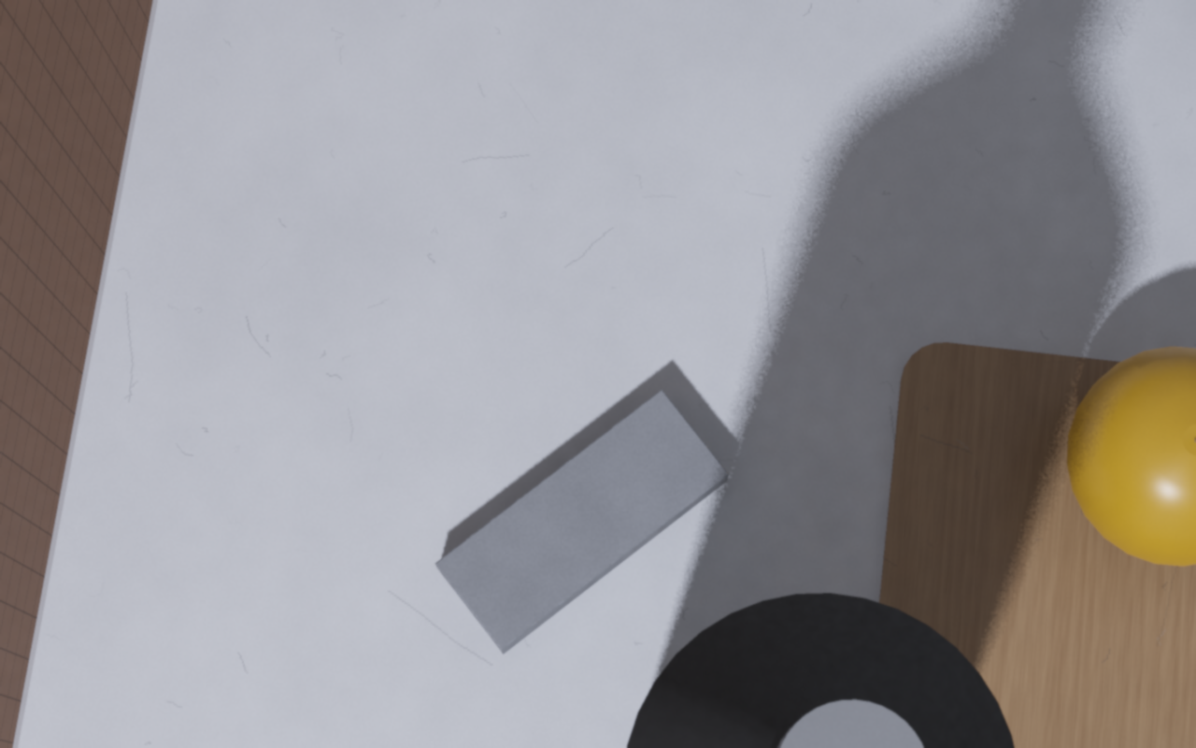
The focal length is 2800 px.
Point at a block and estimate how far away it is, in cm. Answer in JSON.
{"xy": [582, 521], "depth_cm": 84.4}
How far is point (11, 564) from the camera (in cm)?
102.4
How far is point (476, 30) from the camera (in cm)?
89.0
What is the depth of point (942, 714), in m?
0.59
